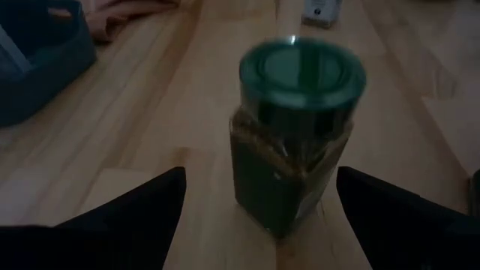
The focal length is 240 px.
Question: how far from the green-lidded jar at x=295, y=142 are the gripper tips right now
(in cm) A rough figure will do.
Answer: 3 cm.

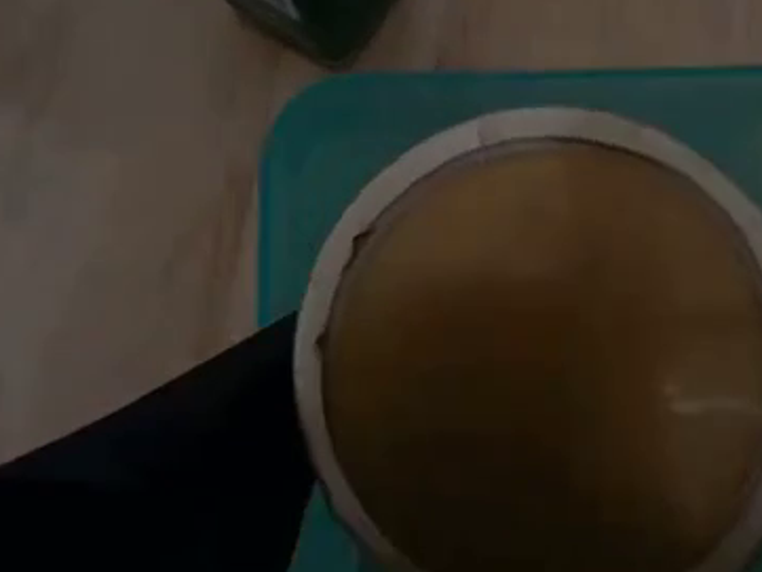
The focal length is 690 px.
Question: how far from the tan-lidded spice jar at x=556, y=347 are the gripper tips right now
(in cm) A rough figure will do.
Answer: 3 cm.

